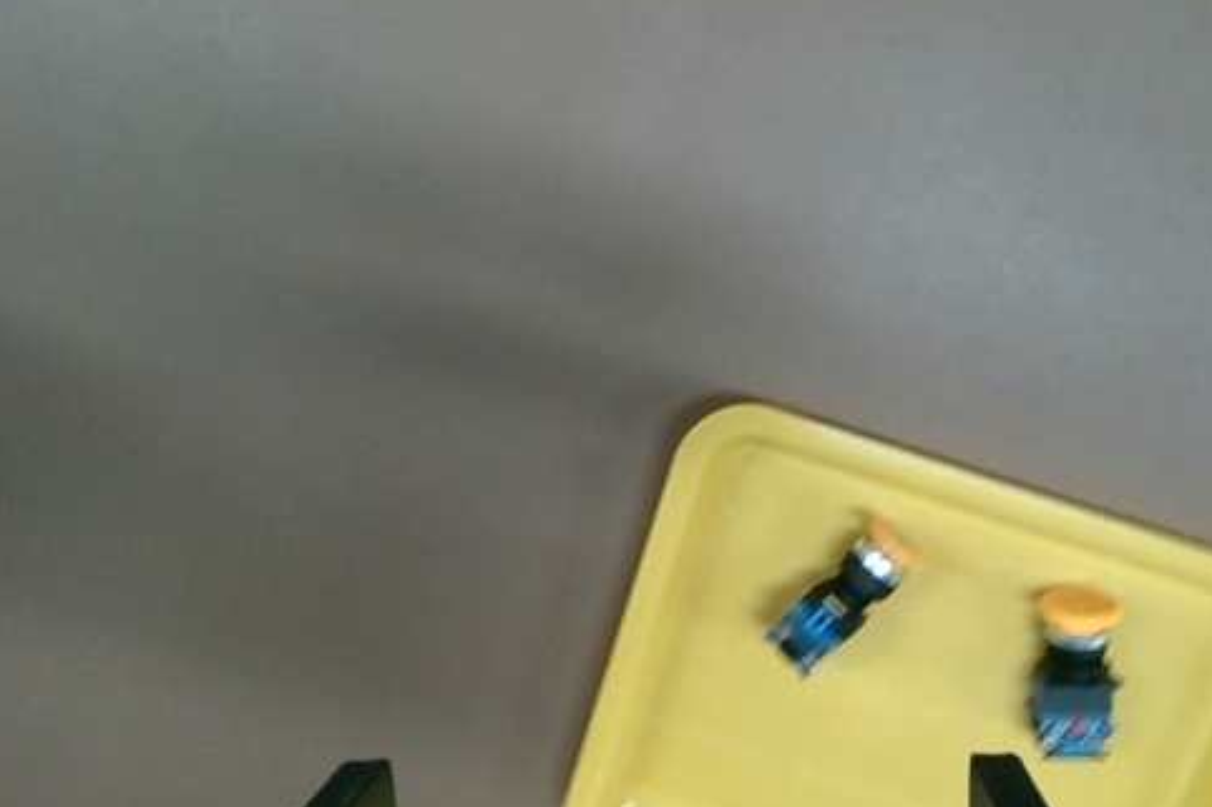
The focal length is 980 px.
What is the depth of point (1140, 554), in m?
0.47
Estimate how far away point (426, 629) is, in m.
0.50
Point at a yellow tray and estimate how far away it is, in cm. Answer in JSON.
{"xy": [778, 803], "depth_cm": 51.6}
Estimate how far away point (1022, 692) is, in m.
0.50
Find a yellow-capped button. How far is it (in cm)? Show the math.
Pixel: (1085, 614)
Edges: (1039, 612), (1120, 612)
Size in the image = 1120 - 1039 = 81 px
Physical size: about 3.7 cm
Distance = focal length * physical size / size in the image = 980 * 3.7 / 81 = 44.8 cm
